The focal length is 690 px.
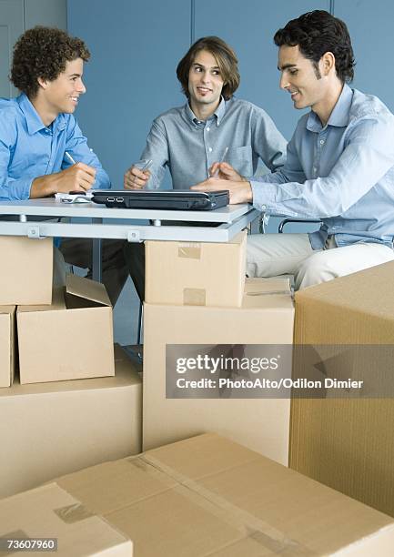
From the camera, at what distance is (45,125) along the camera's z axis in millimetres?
2424

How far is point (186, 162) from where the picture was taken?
2742 mm

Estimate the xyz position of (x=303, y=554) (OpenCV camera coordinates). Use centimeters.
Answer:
(15, 38, 94)

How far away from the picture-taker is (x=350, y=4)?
4520 millimetres

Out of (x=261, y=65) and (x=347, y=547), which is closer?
(x=347, y=547)

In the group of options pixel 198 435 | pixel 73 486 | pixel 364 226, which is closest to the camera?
pixel 73 486

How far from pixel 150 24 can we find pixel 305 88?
3.12 metres

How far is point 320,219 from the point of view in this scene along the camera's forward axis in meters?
2.16

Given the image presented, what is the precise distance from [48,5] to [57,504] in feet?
16.2

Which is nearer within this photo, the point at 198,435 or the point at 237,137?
the point at 198,435

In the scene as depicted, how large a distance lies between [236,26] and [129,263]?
2766 mm

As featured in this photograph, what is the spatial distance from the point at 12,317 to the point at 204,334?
410 mm

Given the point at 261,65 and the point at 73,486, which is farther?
the point at 261,65

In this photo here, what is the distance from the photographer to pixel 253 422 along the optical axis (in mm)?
1454

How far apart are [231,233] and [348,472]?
53cm

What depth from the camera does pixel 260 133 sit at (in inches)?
106

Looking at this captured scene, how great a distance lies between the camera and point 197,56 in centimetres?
268

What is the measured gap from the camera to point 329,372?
1.34 m

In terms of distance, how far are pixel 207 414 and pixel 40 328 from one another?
0.40m

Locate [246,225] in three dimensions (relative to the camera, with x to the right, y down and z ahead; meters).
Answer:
(0.13, -0.14, 1.76)

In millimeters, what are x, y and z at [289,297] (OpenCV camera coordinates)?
(206, 41, 1528)

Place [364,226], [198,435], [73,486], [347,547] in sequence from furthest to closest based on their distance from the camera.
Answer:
[364,226] → [198,435] → [73,486] → [347,547]

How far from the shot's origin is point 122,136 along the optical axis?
502 cm
